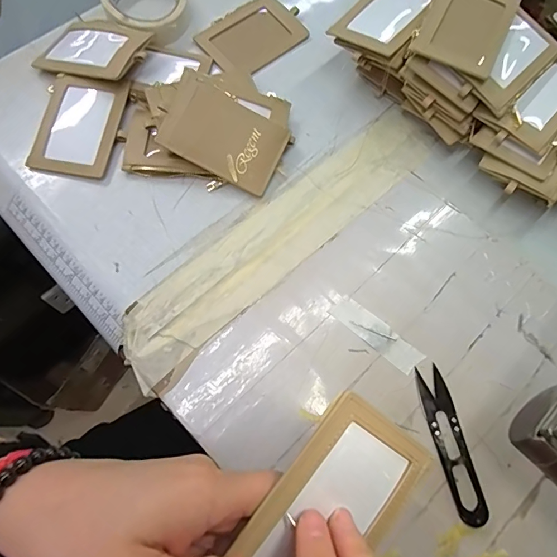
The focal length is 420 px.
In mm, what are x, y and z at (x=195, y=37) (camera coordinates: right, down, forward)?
(-92, -268, 464)

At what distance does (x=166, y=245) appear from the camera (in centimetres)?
38.1

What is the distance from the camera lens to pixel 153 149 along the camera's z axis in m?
0.399

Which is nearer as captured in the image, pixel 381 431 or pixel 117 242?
pixel 381 431

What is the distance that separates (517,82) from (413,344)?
0.832 ft

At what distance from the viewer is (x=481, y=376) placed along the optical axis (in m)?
0.358

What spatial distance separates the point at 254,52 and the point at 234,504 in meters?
0.442

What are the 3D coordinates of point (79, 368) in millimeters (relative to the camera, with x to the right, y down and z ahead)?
(-410, 184, 859)

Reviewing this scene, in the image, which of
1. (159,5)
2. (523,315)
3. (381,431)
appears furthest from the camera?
(159,5)

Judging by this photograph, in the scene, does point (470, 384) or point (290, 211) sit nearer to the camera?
point (470, 384)

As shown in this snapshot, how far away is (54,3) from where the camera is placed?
0.638 metres

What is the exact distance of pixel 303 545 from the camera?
0.593ft

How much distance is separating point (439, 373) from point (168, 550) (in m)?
0.258

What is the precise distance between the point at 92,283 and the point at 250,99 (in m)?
0.231

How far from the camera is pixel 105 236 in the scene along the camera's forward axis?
38.2 cm

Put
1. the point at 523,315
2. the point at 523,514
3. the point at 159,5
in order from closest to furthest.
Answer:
1. the point at 523,514
2. the point at 523,315
3. the point at 159,5

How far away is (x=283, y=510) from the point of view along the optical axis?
19.7 cm

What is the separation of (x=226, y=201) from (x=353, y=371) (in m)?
0.196

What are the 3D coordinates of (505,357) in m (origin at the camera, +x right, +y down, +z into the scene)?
(0.198, 0.069, 0.363)

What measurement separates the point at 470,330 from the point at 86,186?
37.7cm

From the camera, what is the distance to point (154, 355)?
13.85 inches

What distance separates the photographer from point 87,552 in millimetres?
166

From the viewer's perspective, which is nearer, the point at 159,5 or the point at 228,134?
the point at 228,134
